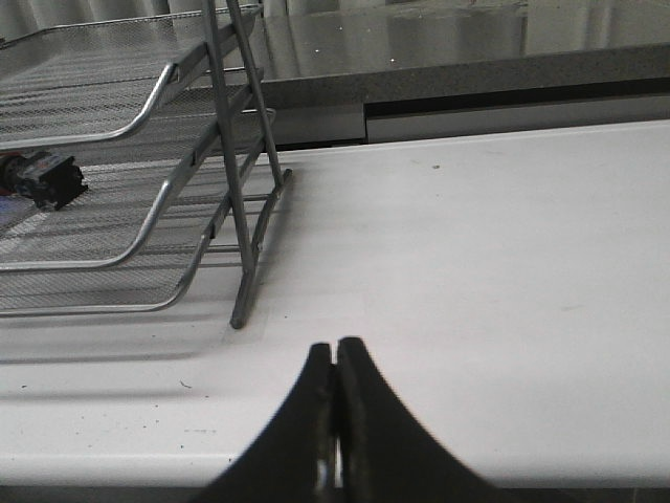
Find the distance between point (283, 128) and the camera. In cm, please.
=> 69.0 centimetres.
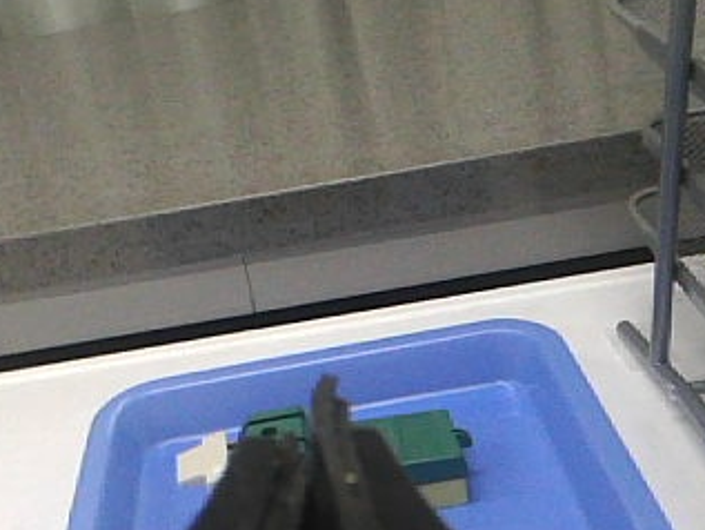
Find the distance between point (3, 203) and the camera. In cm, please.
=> 74.2 centimetres.
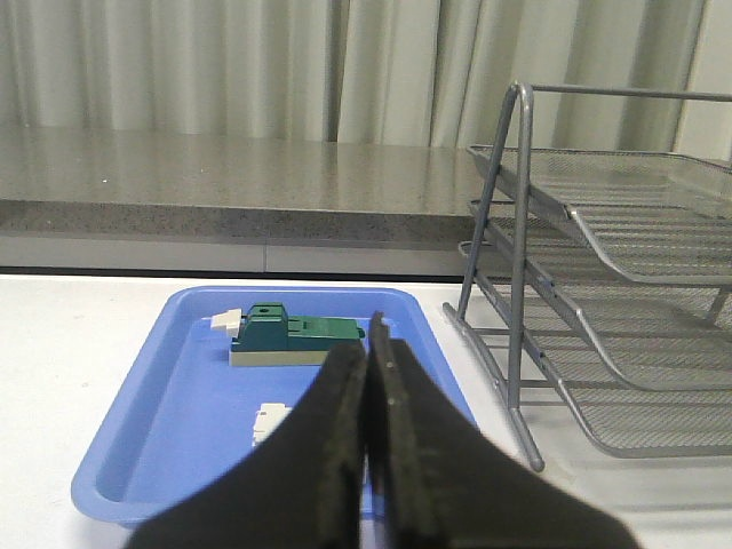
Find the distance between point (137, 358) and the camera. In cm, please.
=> 47.1 centimetres.
